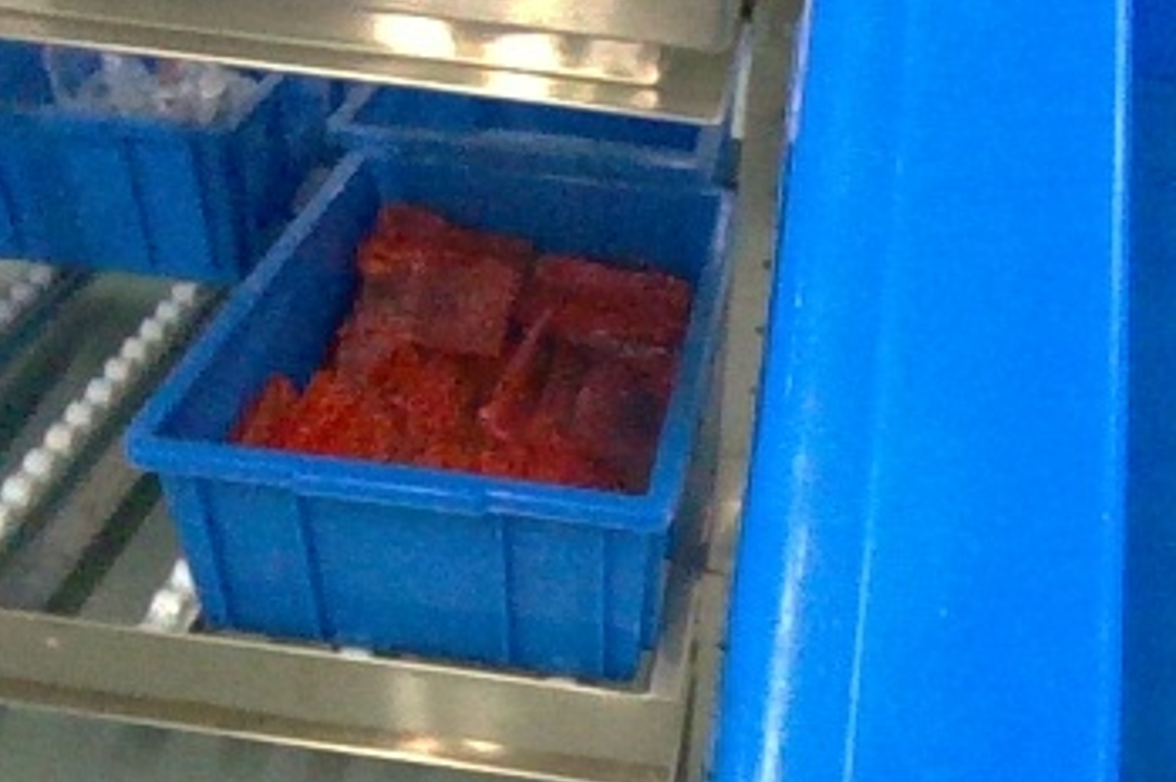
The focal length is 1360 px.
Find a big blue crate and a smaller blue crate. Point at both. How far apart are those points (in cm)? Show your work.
Big blue crate: pixel (342, 551), depth ≈ 86.5 cm
Smaller blue crate: pixel (42, 180), depth ≈ 119.5 cm
Gap in the image plane ≈ 48.7 cm
Depth gap = 119.5 − 86.5 = 33.0 cm
Distance = √(gap in the image plane² + depth gap²) = √(48.7² + 33.0²) = 58.8 cm
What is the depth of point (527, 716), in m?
0.910
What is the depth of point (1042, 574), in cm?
7.8
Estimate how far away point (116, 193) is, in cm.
119.9
